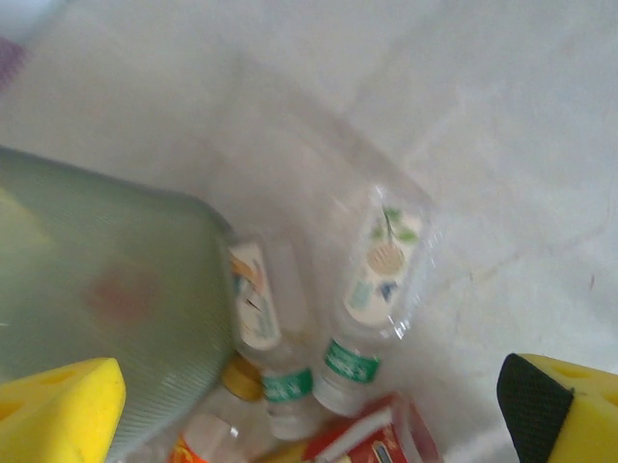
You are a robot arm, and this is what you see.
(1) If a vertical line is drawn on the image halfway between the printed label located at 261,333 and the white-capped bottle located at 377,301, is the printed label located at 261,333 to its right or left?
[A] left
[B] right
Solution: A
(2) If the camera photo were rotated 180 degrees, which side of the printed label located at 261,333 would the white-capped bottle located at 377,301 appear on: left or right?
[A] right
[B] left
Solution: B
